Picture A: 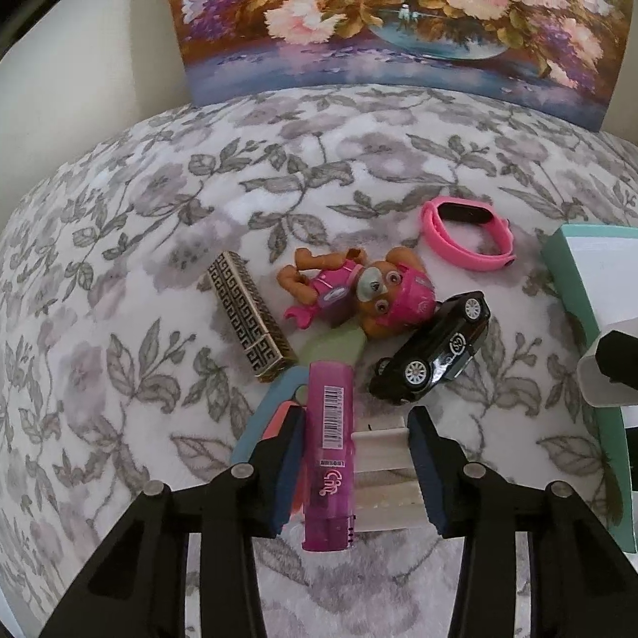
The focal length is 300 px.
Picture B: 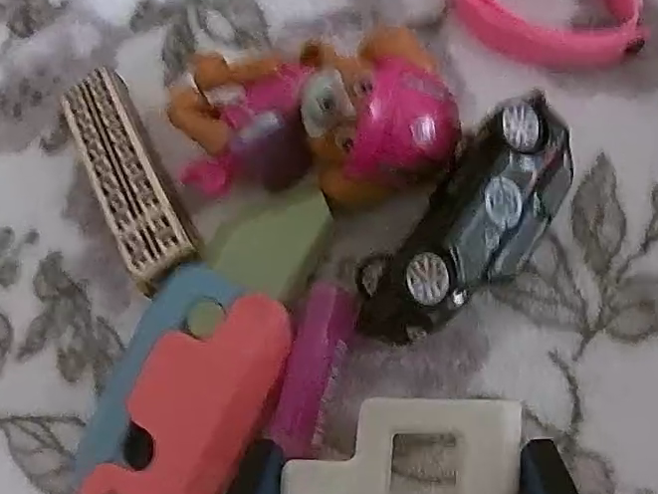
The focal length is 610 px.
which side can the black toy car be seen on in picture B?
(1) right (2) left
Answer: 1
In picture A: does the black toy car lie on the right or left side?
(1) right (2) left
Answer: 1
